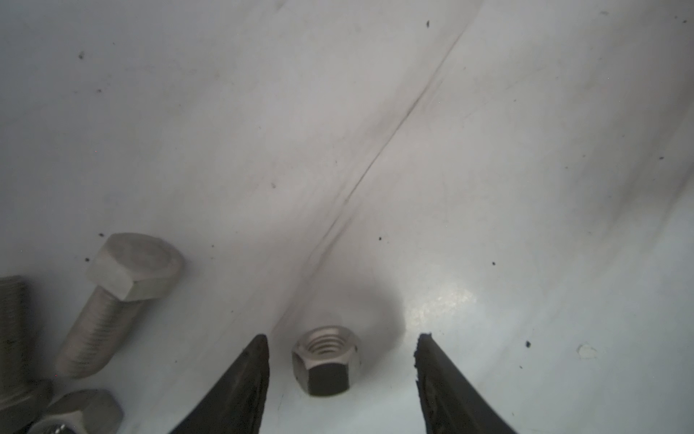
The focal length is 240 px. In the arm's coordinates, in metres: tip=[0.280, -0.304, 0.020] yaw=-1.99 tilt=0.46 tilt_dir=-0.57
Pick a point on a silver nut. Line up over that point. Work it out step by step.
Silver nut: at (326, 362)
Spot straight below the gripper: (341, 352)
Error right in the image ≈ -0.006 m
Error up in the image ≈ 0.003 m
Image right, in the arm's axes = (cos(yaw), sin(yaw)) = (cos(-1.99), sin(-1.99)) = (-0.407, -0.913)
Image up, in the arm's axes = (-sin(yaw), cos(yaw)) = (0.913, -0.407)
Move = error right × image right + error up × image up = -0.006 × (-0.407, -0.913) + 0.003 × (0.913, -0.407) = (0.005, 0.004) m
Target = tip + move = (0.280, -0.304) + (0.005, 0.004) = (0.285, -0.300) m
Distance to move = √(0.005² + 0.004²) = 0.006 m
Lined up before the move (within 0.02 m)? 0.006 < 0.02, so yes
